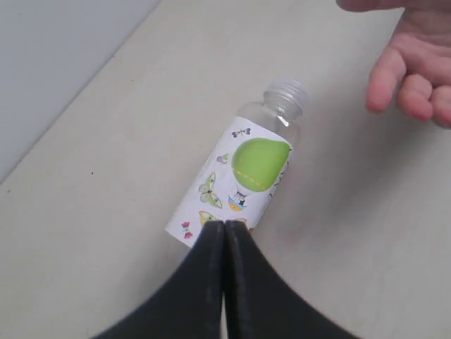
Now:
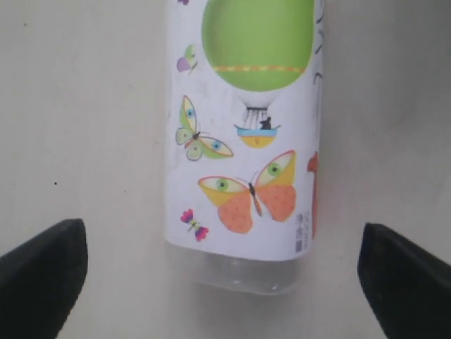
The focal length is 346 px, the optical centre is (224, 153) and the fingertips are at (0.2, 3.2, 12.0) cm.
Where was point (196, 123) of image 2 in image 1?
[212, 186]
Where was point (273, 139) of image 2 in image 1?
[241, 210]
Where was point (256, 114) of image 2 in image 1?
[240, 196]
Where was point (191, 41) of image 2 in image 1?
[228, 152]
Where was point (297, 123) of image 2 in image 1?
[253, 209]
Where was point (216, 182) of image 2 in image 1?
[208, 216]
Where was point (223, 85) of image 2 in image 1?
[233, 177]
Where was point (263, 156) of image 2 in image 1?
[233, 215]
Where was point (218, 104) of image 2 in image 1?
[226, 184]
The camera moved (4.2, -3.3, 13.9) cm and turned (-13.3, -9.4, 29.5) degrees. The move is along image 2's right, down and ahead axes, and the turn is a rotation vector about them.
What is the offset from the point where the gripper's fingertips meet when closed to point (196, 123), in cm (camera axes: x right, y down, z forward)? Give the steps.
In image 1: (212, 186)
Lens distortion: small
With the camera's turn undone = (212, 186) rotated by (13.3, 9.4, -29.5) degrees = (264, 96)
Shift in x = 264 - 196 = 68 px
Pixels from centre = 264 - 224 = 40 px
Depth = (focal length * move right - pixels from centre * move ahead) / shift = (346 * 4.2 - 40 * 13.9) / 68 = (1453.2 - 556) / 68 = 897.2 / 68 = 13.2 cm
Right of the camera = (x - centre x) * depth / focal length = (196 - 224) * 13.2 / 346 = -1.1 cm
Down from the camera = (y - centre y) * depth / focal length = (123 - 153) * 13.2 / 346 = -1.1 cm
Offset = (right, down, depth) - fingertips = (-1.1, -1.1, 13.2) - (0.2, 3.2, 12.0) = (-1.3, -4.3, 1.2) cm
Is that point where the fingertips would close? no
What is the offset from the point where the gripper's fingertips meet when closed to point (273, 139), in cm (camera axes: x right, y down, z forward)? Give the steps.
In image 1: (241, 210)
Lens distortion: small
With the camera's turn undone = (241, 210) rotated by (13.3, 9.4, -29.5) degrees = (302, 102)
Shift in y = 102 - 139 = -37 px
Pixels from centre = 102 - 153 = -51 px
Depth = (focal length * move down - pixels from centre * move ahead) / shift = (346 * (-3.3) - (-51) * 13.9) / (-37) = (-1141.8 - (-708.9)) / (-37) = -432.9 / (-37) = 11.7 cm
Right of the camera = (x - centre x) * depth / focal length = (273 - 224) * 11.7 / 346 = 1.7 cm
Down from the camera = (y - centre y) * depth / focal length = (139 - 153) * 11.7 / 346 = -0.5 cm
Offset = (right, down, depth) - fingertips = (1.7, -0.5, 11.7) - (0.2, 3.2, 12.0) = (1.5, -3.7, -0.3) cm
Is that point where the fingertips would close? no
